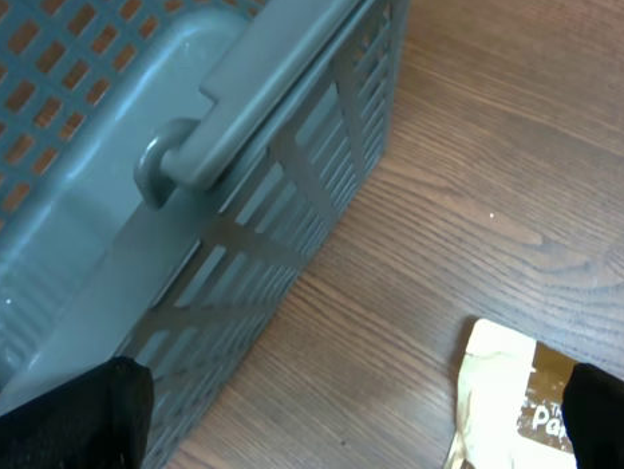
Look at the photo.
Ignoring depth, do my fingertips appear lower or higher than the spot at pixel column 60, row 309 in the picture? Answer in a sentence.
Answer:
The fingertips are lower in the picture.
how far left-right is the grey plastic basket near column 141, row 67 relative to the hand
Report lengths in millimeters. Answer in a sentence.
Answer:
The horizontal offset in the image from the tool tip to the grey plastic basket near column 141, row 67 is 191 mm left.
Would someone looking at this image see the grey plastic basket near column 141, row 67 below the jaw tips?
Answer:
No.
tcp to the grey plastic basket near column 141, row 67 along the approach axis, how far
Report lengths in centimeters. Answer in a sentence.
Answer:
Counting only the direction the gripper points, the grey plastic basket near column 141, row 67 is ahead of the jaw tips by 34.3 cm.
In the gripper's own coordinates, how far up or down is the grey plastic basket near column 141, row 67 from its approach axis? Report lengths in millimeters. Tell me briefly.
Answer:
You'd move 31 mm up.
